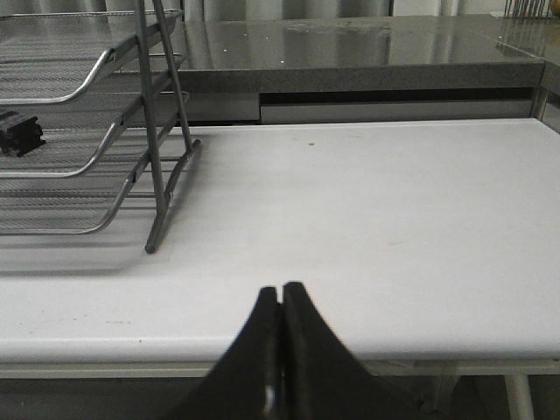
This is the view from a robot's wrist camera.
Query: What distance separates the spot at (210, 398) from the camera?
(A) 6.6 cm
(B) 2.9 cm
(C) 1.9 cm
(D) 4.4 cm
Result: A
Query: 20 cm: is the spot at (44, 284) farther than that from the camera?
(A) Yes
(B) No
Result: A
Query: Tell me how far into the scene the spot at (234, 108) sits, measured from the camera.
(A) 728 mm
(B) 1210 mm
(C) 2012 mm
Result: A
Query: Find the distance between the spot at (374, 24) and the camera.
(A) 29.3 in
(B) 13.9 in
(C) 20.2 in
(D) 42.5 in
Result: D
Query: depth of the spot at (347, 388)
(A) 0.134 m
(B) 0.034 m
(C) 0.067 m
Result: C
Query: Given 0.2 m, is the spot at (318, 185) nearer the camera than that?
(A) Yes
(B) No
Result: B
